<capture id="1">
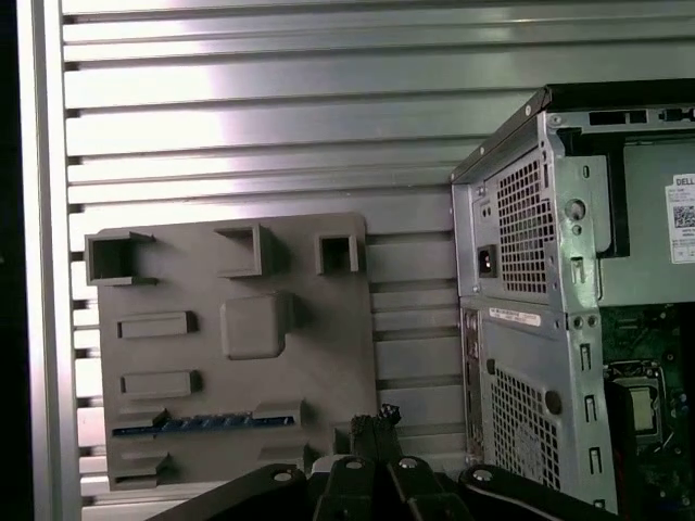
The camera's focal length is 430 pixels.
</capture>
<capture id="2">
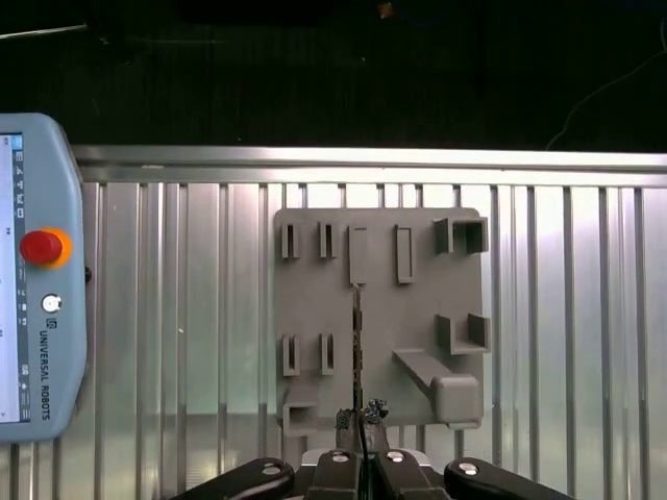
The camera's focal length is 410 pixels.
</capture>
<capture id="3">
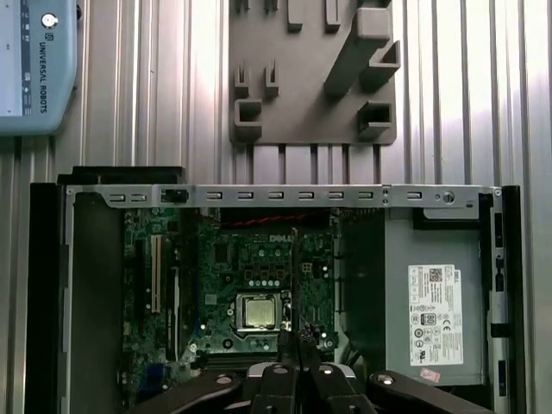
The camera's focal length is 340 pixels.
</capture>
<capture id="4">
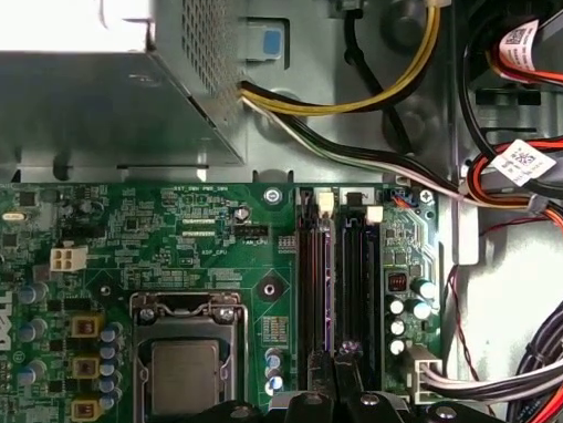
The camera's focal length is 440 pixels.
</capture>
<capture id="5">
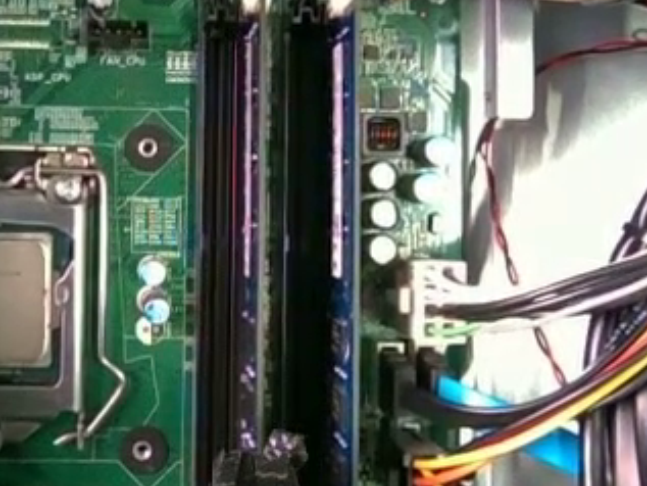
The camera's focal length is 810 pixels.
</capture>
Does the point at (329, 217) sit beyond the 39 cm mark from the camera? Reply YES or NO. NO
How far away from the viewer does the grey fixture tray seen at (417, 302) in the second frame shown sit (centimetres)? 41.4 cm
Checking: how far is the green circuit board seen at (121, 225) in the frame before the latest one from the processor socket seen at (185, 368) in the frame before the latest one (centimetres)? 7.1 cm
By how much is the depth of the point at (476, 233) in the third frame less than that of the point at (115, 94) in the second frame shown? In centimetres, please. 91.9 cm
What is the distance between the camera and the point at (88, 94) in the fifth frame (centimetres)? 19.6 cm
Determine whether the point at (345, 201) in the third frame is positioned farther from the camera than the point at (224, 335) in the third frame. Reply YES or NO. NO
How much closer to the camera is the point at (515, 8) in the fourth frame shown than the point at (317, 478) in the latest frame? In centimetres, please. 5.0 cm
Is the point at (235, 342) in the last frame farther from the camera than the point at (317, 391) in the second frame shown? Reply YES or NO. NO
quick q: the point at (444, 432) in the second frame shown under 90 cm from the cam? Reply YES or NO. YES
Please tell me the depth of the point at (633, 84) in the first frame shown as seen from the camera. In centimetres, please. 18.9 cm
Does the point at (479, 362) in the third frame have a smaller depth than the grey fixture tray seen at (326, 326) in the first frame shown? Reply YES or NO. YES
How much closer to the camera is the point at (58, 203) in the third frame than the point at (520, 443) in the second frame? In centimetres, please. 18.4 cm
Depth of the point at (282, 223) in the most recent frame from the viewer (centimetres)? 20.1 cm
